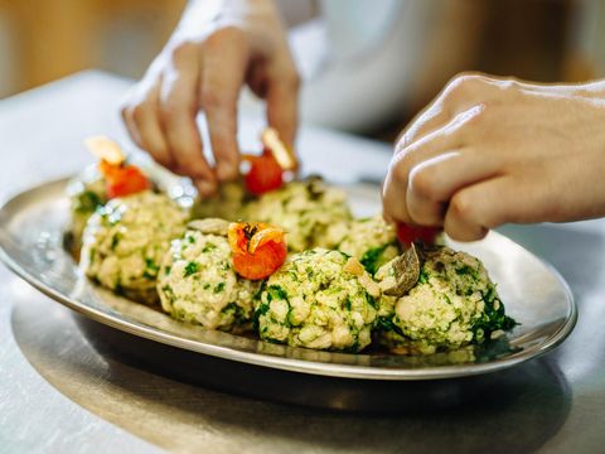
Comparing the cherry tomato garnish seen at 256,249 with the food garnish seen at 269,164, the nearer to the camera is the cherry tomato garnish.
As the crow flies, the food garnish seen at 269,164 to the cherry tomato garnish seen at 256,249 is 145 millimetres.
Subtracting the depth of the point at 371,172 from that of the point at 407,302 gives -320 millimetres.
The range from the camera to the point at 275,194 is 783 millimetres.
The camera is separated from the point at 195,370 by 663 millimetres.
